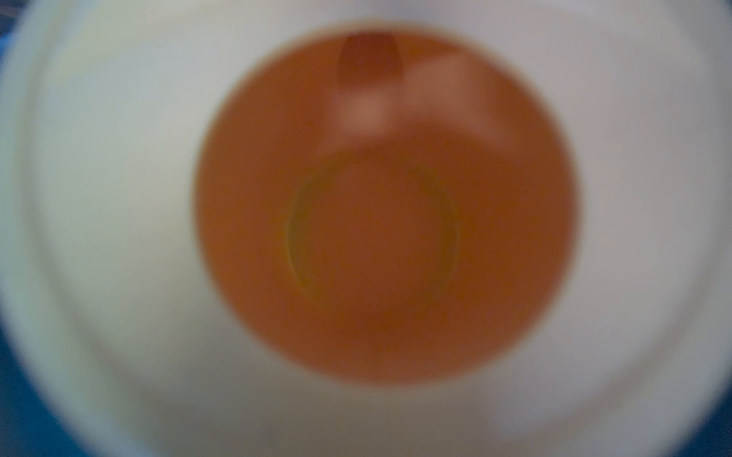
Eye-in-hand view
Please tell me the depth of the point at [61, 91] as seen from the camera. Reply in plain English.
From the lens, the point at [61, 91] is about 2.9 inches away.

